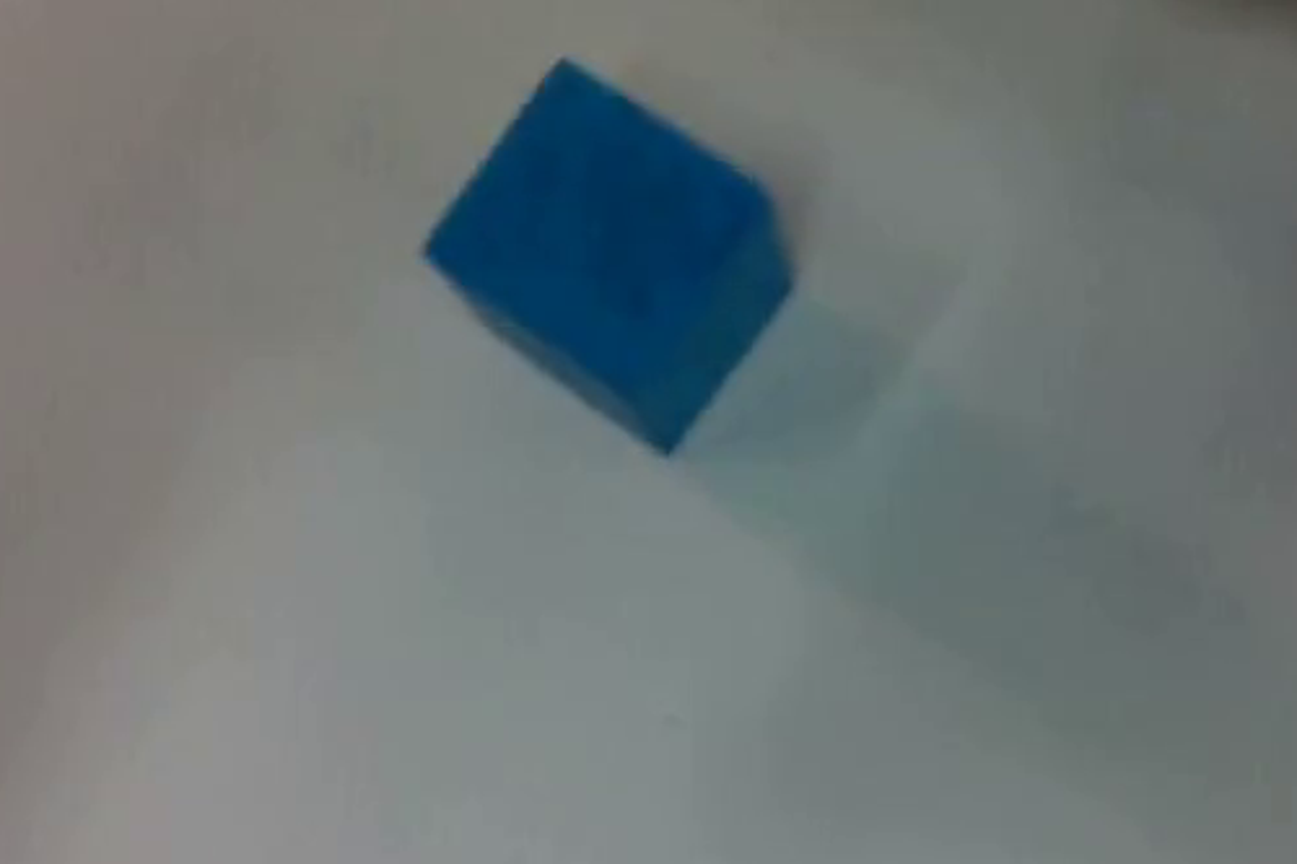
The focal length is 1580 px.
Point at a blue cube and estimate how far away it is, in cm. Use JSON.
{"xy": [613, 252], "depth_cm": 30.3}
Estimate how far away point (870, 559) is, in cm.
33.6
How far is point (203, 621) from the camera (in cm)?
34.6
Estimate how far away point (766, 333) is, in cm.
34.5
